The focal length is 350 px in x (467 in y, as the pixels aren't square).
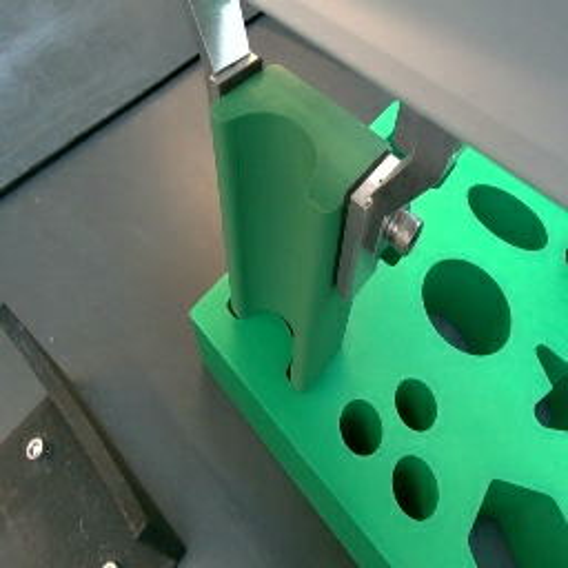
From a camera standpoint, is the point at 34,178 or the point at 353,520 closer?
the point at 353,520

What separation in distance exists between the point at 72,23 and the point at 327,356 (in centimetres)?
35.8

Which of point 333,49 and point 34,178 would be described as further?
point 34,178

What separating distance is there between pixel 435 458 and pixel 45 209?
336 mm

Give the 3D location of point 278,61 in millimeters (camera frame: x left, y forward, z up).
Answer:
(-1, 416, 202)

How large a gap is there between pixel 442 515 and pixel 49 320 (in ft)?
0.894

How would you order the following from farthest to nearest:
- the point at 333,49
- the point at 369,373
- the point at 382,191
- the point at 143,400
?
1. the point at 143,400
2. the point at 369,373
3. the point at 382,191
4. the point at 333,49

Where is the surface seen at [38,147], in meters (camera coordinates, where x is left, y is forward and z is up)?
(0.224, 0.322, 0.096)

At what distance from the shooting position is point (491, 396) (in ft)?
0.602

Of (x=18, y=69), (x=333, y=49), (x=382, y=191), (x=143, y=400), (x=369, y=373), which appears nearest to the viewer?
(x=333, y=49)

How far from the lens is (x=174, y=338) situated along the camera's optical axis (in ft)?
0.827

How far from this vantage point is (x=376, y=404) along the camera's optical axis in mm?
180

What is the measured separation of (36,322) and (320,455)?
0.731 feet

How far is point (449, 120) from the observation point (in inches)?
2.69

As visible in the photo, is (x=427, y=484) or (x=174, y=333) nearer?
(x=427, y=484)

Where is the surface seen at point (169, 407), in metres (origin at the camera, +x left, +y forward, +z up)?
(0.072, 0.230, -0.062)

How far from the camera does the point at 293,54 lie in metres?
0.423

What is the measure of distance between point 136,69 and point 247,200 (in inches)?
11.61

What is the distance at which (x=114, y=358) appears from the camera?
245 mm

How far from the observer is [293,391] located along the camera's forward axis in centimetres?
18.3

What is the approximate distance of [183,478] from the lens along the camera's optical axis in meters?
0.211

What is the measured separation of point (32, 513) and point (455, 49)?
9.93 inches

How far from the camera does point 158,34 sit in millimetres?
386
